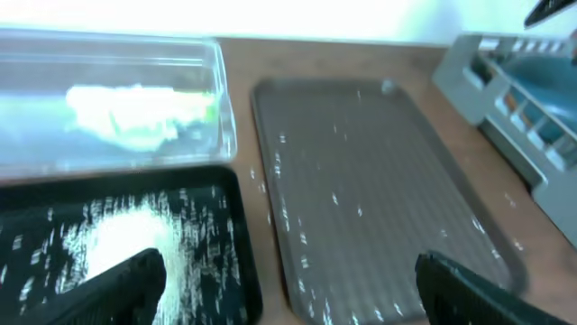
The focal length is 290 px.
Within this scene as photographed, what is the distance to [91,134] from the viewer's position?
0.374m

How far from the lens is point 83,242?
294mm

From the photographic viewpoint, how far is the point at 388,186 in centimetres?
41.2

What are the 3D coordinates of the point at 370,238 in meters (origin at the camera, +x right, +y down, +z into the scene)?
(0.097, 0.092, 0.354)

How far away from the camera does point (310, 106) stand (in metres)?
0.498

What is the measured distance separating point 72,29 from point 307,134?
48.8cm

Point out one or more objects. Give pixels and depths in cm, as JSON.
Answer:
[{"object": "black tray", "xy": [217, 193], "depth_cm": 35.9}]

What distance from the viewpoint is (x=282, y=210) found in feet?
1.178

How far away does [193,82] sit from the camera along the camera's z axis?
0.435 metres

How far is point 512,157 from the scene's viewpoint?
1.595 feet

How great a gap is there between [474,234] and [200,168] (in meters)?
0.361

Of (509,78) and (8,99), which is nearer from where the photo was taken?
(8,99)

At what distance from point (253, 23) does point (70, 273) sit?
53.7cm

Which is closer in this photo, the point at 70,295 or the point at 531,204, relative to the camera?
the point at 70,295

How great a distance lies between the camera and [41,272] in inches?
10.67

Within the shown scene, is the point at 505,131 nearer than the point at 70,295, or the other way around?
the point at 70,295

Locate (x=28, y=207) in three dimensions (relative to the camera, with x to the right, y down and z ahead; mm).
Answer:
(-276, 46, 305)

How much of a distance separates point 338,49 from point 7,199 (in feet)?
1.987
